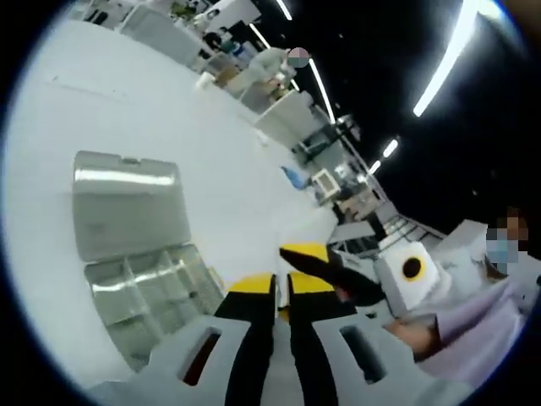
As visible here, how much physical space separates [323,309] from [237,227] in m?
0.35

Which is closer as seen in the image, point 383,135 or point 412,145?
point 412,145

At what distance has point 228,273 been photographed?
0.30 m

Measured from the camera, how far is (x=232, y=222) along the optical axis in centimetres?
39.9

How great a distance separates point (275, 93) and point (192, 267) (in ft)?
5.18

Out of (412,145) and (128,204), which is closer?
(128,204)

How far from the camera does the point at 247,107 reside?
53.82 inches

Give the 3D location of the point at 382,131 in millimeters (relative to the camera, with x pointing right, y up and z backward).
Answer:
(2739, 1701, -3881)

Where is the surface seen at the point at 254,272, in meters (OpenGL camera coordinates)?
(-0.049, -0.160, -0.354)

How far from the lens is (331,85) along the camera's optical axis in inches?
168.14

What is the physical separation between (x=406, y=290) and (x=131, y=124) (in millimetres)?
530

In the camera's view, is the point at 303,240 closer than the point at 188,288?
No

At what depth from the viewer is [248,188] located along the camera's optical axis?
1.836ft

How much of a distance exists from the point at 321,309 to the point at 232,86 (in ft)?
5.53

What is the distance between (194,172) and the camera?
0.39 m

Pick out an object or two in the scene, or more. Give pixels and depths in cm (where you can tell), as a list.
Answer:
- clear compartment box (144, 292)
- light sleeve (472, 323)
- white table (169, 110): 41.8 cm

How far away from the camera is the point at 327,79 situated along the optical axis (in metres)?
4.10

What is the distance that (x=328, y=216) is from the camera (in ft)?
4.58
